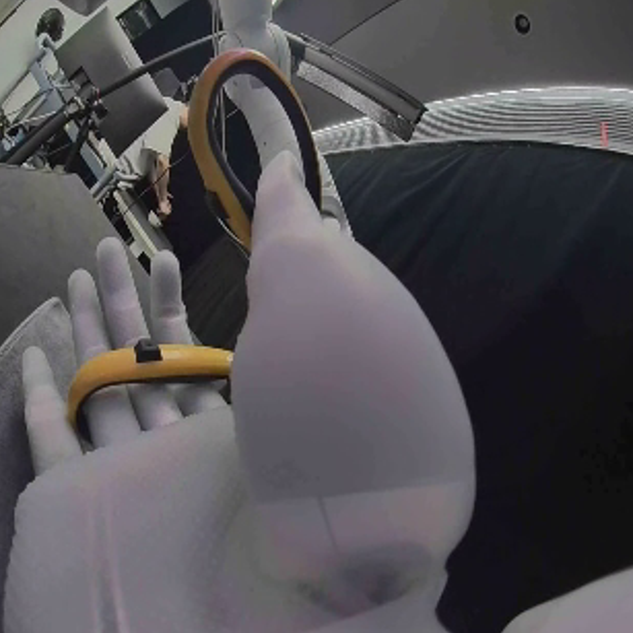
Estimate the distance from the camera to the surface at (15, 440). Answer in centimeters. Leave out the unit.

8.4

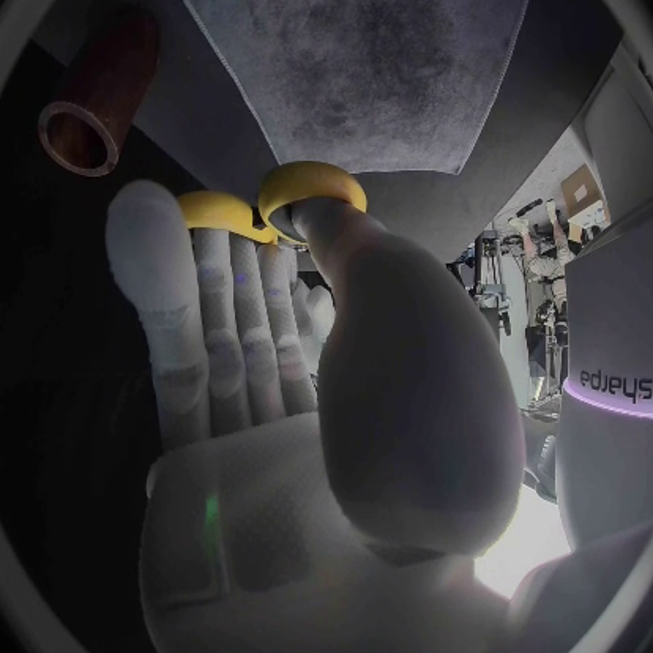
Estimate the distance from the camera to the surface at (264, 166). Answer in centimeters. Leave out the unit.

28.9

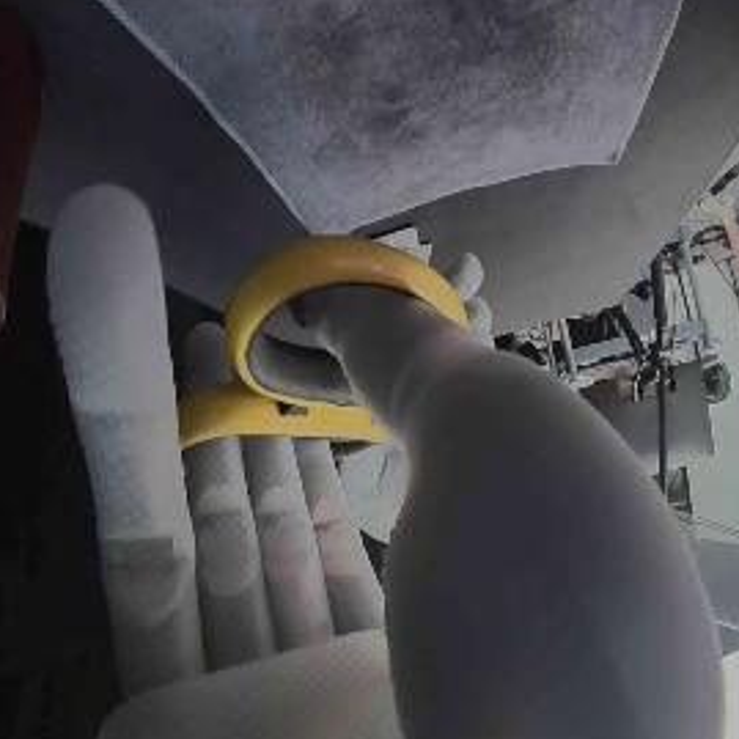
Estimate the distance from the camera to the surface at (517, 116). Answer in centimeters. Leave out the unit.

24.5

